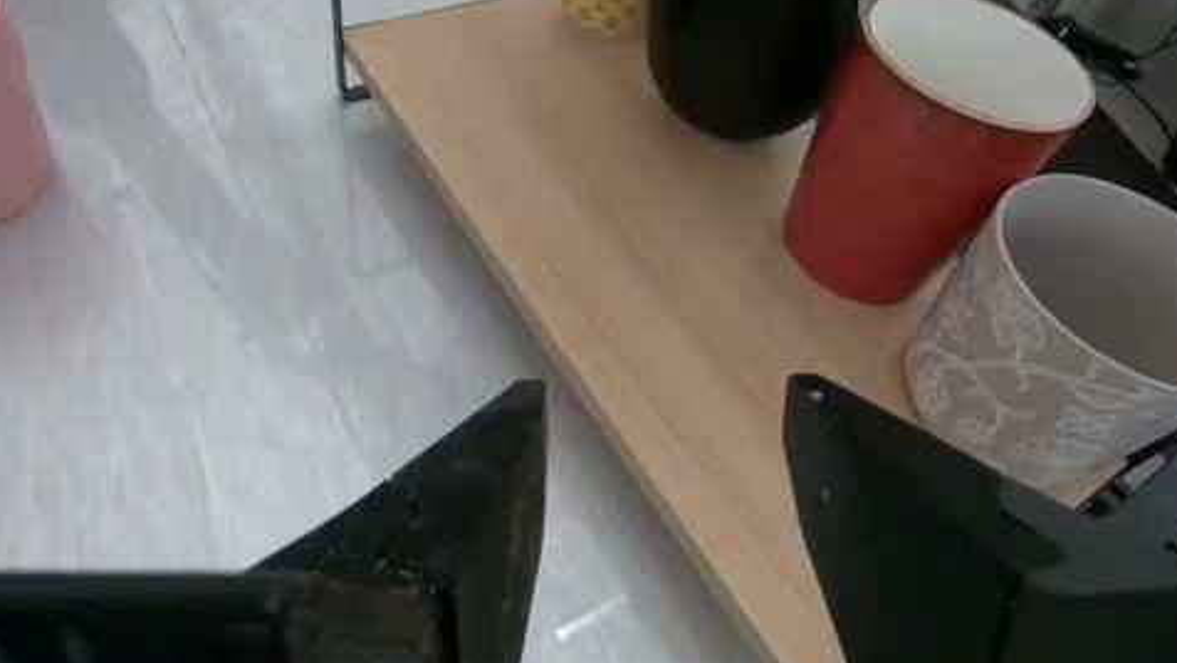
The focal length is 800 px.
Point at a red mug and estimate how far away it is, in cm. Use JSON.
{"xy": [921, 137], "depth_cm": 29.8}
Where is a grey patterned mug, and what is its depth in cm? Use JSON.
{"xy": [1074, 340], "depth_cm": 25.4}
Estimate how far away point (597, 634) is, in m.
0.309
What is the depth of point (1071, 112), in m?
0.289
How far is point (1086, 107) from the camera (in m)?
0.293
